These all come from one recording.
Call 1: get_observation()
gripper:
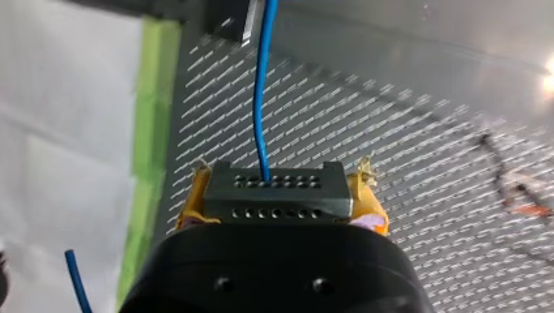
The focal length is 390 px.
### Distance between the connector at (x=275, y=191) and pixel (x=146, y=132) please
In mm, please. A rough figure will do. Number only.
453

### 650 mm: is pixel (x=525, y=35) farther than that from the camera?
No

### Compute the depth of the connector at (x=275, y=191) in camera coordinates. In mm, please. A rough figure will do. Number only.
114

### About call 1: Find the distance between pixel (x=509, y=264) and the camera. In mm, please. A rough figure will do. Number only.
459

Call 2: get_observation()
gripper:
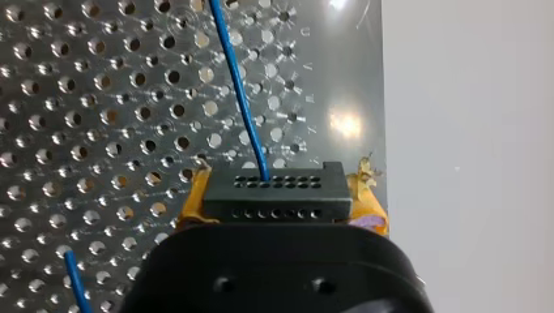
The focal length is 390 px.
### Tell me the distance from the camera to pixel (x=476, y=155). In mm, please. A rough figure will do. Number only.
282

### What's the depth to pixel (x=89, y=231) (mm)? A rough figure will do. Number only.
248

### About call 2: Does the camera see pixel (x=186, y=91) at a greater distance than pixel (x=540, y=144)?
No

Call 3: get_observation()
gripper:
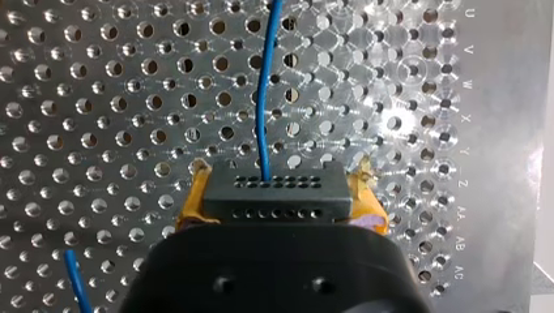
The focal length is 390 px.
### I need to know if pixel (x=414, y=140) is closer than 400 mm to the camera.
Yes

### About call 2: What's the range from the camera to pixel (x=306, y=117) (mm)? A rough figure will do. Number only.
256

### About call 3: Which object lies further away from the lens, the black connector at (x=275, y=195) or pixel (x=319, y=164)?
pixel (x=319, y=164)

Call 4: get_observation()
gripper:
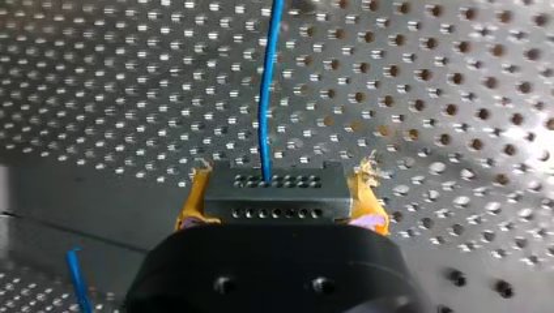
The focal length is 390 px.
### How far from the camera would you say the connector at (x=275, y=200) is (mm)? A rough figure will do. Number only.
110

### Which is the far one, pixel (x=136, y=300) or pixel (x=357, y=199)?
pixel (x=357, y=199)

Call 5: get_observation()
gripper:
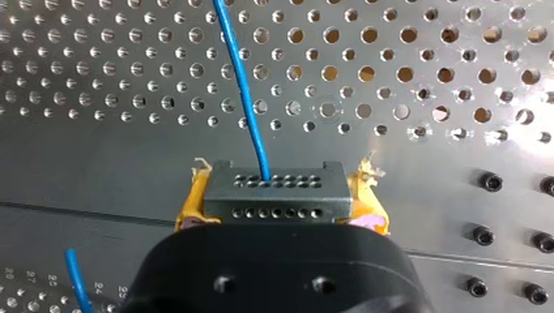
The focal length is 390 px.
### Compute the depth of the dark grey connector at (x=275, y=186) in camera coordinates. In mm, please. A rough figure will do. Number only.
118

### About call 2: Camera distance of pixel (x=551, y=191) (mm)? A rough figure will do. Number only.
294

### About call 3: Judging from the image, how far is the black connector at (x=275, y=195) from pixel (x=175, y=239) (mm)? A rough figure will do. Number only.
34

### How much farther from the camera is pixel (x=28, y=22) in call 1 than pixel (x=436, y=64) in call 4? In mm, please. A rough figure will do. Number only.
262

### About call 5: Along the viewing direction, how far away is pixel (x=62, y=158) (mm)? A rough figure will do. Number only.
272

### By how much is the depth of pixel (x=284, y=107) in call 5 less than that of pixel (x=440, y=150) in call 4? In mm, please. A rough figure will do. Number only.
37

